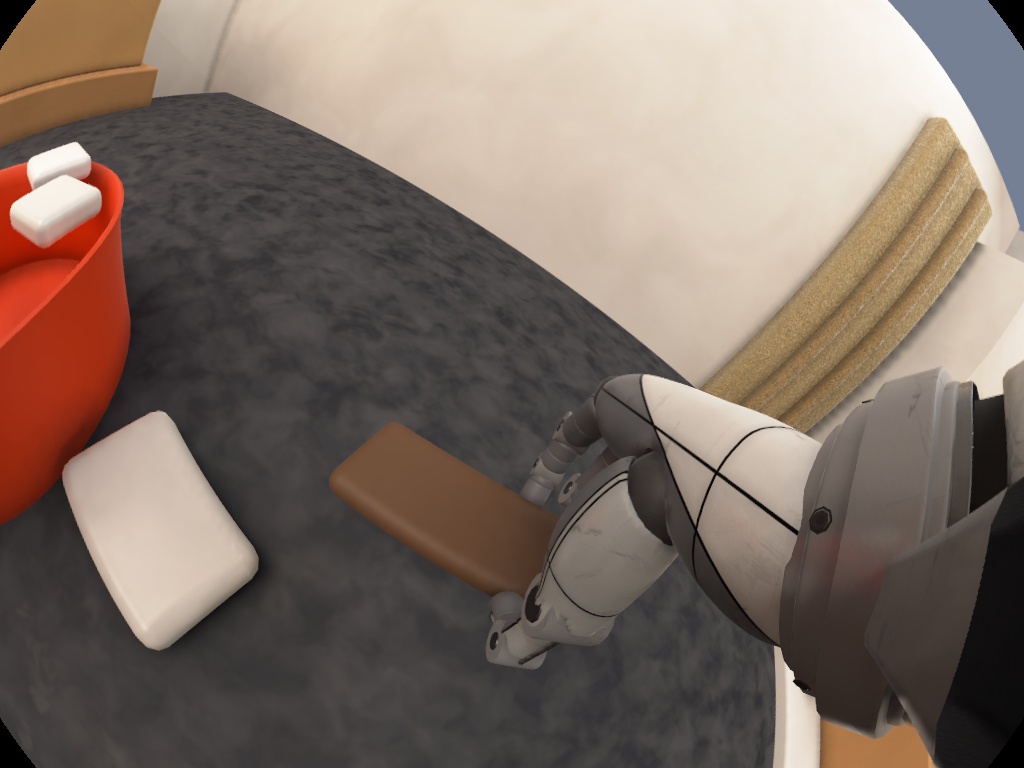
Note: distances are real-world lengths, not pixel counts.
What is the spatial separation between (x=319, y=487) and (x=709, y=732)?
53.1cm

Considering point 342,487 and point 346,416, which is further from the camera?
point 346,416

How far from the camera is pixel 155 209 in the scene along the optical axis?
0.334 meters

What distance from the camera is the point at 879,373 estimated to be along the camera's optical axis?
860 millimetres

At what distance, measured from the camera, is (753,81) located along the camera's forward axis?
0.650 m

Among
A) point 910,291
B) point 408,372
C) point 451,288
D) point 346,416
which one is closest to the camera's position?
point 346,416

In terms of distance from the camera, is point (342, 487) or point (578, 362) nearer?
point (342, 487)

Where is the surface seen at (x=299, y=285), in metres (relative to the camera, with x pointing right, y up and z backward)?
(-0.279, 0.129, -0.417)

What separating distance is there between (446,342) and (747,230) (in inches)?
39.40

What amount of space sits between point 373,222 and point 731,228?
99.8cm

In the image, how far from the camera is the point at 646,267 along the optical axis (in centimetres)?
107.7

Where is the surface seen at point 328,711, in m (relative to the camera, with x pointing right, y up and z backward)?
(-0.127, -0.226, -0.160)

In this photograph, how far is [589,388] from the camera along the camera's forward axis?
624mm

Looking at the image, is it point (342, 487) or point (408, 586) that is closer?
point (342, 487)

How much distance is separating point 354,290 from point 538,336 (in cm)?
32.5

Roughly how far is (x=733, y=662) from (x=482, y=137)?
1414 millimetres

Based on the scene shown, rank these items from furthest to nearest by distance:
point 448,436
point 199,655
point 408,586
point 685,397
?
point 448,436 → point 408,586 → point 199,655 → point 685,397

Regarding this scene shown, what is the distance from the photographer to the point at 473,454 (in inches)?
15.62

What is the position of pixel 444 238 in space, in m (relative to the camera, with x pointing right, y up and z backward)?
(-0.143, 0.308, -0.731)

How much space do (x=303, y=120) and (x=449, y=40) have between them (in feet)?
2.319

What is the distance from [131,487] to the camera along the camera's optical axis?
15.0 centimetres

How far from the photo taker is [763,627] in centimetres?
4.5

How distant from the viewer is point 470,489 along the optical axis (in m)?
0.182
